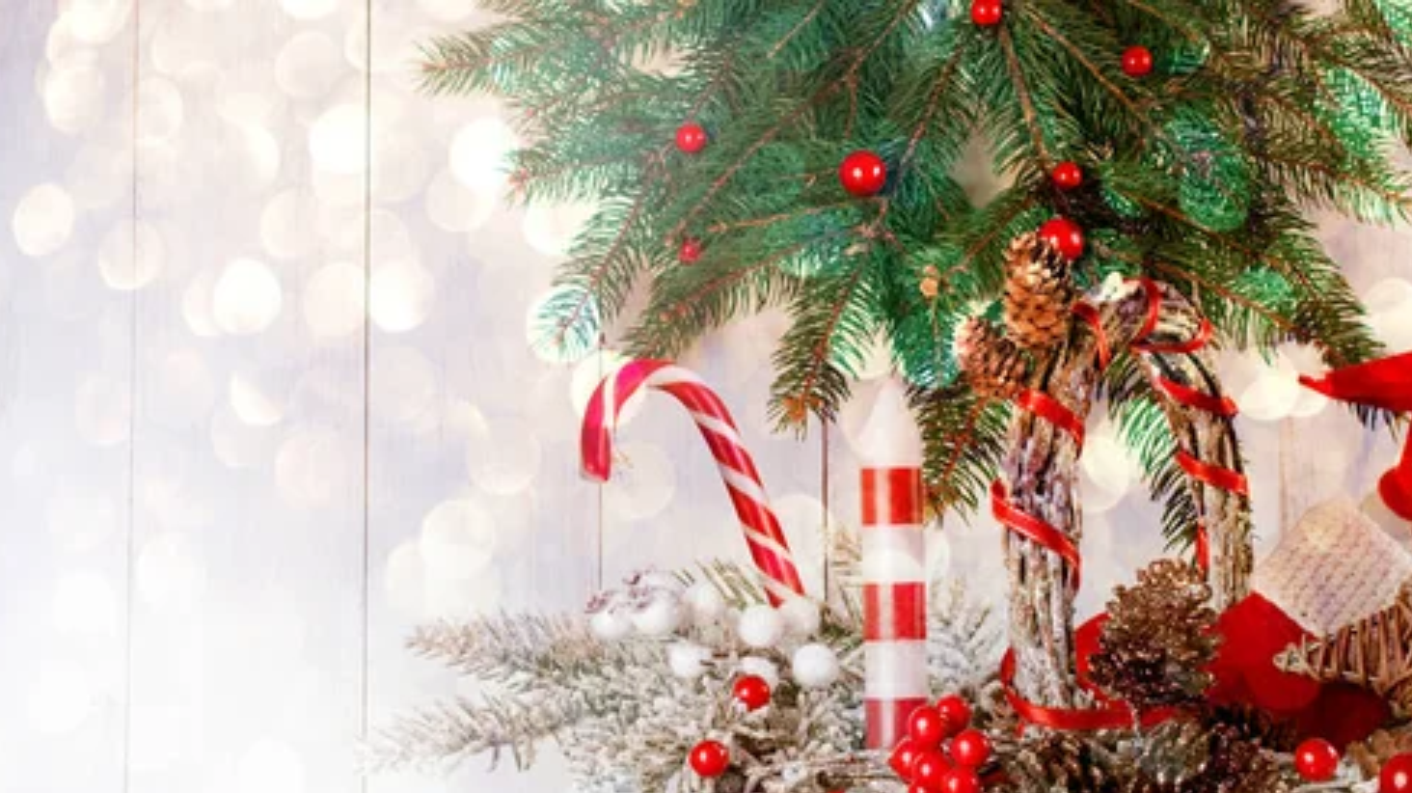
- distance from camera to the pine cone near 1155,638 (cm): 99
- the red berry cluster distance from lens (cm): 98
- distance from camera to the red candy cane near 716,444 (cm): 124
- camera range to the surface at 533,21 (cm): 130
